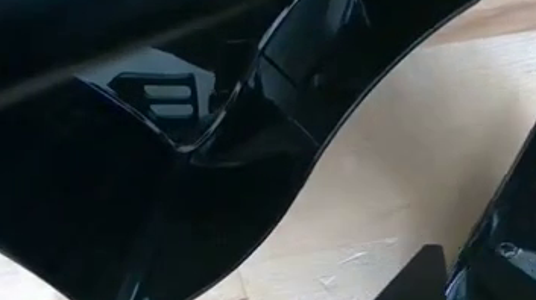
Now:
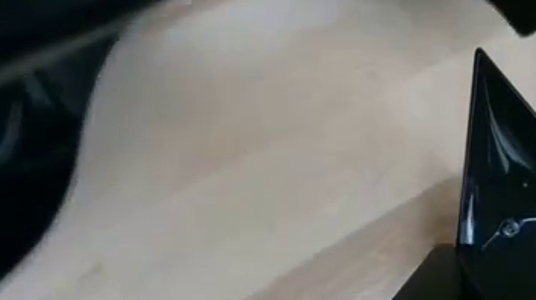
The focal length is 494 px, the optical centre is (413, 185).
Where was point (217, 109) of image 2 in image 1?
[440, 159]
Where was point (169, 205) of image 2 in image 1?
[343, 253]
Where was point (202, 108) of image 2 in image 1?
[424, 152]
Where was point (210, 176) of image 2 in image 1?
[401, 234]
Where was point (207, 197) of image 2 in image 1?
[388, 257]
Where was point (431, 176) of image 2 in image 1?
out of view
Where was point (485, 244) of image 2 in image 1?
on the gripper
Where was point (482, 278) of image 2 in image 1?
on the gripper
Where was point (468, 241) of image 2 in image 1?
on the gripper
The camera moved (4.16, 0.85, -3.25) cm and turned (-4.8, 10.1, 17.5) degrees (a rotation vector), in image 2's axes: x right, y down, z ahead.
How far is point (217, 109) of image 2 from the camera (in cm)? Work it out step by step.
Same point in image 1: (440, 159)
Lens distortion: small
Corrected for the turn = (440, 159) rotated by (4.8, -10.1, -17.5) degrees = (338, 124)
Shift in x = 338 - 217 = 121 px
Pixels from centre = 338 - 413 = -75 px
Depth = (focal length · move right - pixels from centre · move ahead) / shift = (494 · 4.16 - (-75) · (-3.25)) / 121 = (2055.04 - 243.75) / 121 = 1811.29 / 121 = 15.0 cm
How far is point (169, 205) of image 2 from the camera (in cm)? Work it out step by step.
Same point in image 1: (343, 253)
Lens distortion: small
Corrected for the turn = (343, 253) rotated by (4.8, -10.1, -17.5) degrees = (272, 245)
Shift in x = 272 - 169 = 103 px
Pixels from centre = 272 - 413 = -141 px
Depth = (focal length · move right - pixels from centre · move ahead) / shift = (494 · 4.16 - (-141) · (-3.25)) / 103 = (2055.04 - 458.25) / 103 = 1596.79 / 103 = 15.5 cm
